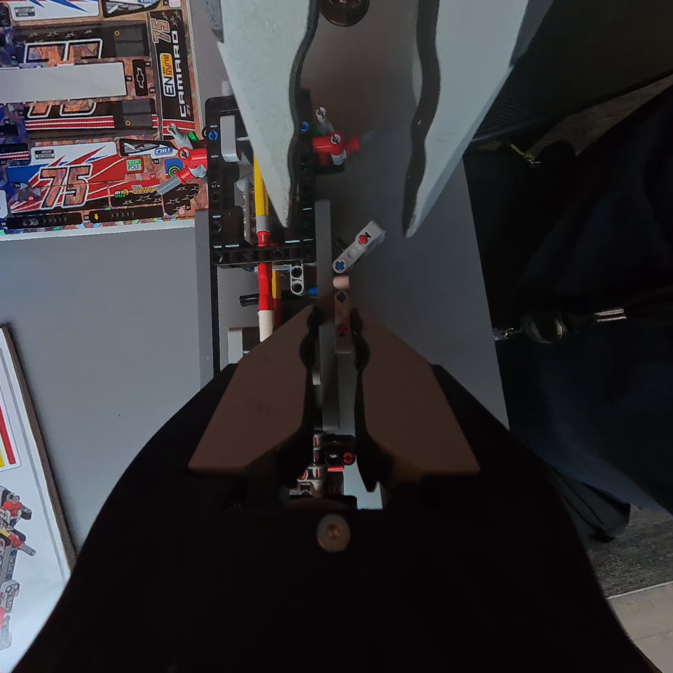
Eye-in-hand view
**Compute the depth of the spot at (593, 361) in camera coordinates. In inches, please.**
Approximately 8.1 in

**So how far is the spot at (31, 53) from the spot at (378, 473)? In inches, please.**
Approximately 12.7 in

**Which is at less depth: the spot at (378, 473) or the spot at (651, 146)?**
The spot at (378, 473)

